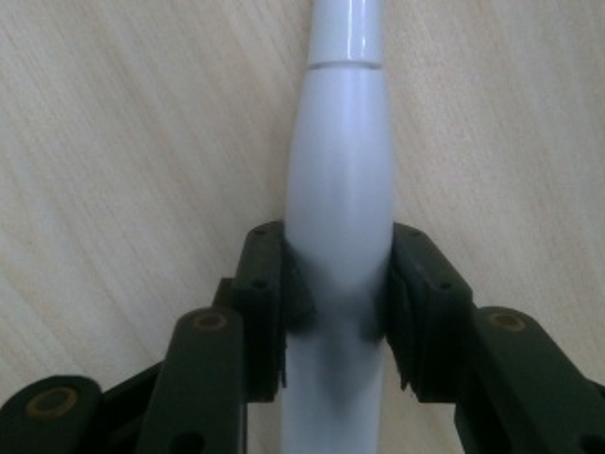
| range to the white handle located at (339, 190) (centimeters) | 8 |
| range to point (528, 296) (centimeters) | 12 |
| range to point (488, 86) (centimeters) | 11 |
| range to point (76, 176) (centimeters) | 11 |
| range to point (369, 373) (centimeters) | 9 |
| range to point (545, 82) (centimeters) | 11 |
